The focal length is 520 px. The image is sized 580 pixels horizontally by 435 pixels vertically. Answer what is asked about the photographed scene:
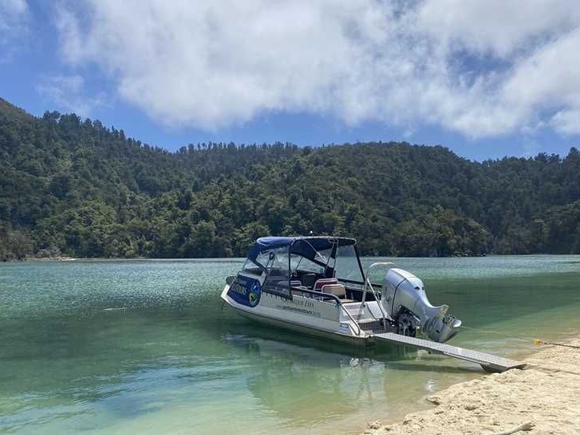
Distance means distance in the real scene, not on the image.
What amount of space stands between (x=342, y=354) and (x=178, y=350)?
501cm

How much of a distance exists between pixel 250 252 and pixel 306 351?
568 centimetres

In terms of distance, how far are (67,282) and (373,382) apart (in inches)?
1633

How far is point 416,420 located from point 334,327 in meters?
6.30

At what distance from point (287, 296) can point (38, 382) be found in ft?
23.7

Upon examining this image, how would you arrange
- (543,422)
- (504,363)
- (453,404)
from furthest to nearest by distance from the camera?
(504,363)
(453,404)
(543,422)

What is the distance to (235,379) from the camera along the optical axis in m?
12.3

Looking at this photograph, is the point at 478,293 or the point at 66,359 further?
the point at 478,293

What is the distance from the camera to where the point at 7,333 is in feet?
63.4

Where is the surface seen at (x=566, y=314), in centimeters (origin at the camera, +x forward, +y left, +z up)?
(2076, -1126, -394)

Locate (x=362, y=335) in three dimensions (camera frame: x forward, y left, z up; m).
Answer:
(13.51, -1.88, -3.09)

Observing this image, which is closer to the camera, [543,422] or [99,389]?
[543,422]

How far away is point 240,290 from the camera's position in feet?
63.3

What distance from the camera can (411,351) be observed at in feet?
46.0

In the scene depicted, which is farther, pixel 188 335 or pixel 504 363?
pixel 188 335

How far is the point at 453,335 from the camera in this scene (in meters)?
13.1

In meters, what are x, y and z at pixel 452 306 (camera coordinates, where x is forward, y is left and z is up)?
(24.19, -7.61, -4.21)

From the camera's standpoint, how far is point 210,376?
41.3 ft

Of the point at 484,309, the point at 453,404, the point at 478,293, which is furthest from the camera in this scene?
the point at 478,293

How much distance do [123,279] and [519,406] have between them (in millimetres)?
46450

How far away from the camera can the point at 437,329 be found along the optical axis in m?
13.0

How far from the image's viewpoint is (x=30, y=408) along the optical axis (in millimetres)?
10475

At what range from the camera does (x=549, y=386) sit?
9184mm
